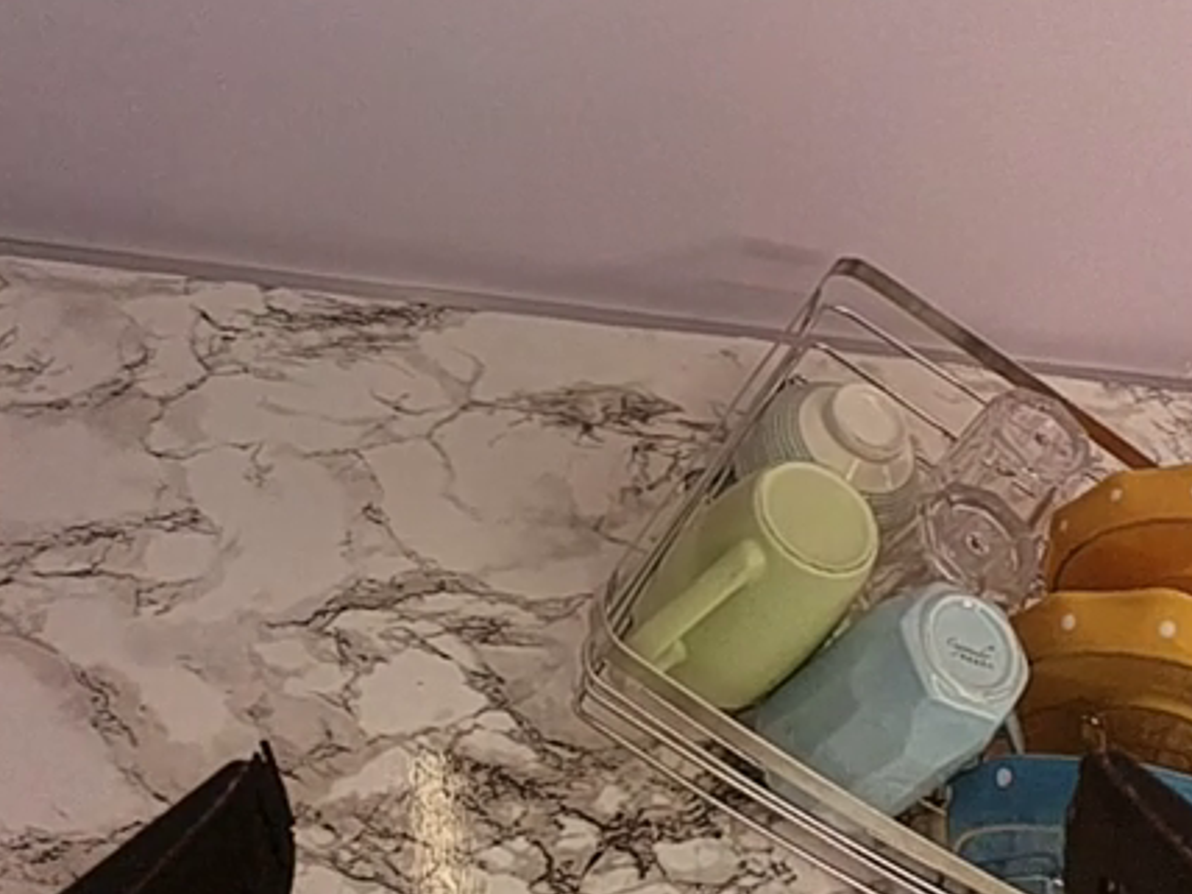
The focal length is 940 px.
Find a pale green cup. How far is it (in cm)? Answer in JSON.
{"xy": [756, 580], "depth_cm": 35.3}
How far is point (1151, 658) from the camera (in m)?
0.34
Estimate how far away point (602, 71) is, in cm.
48.9
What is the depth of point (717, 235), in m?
0.59
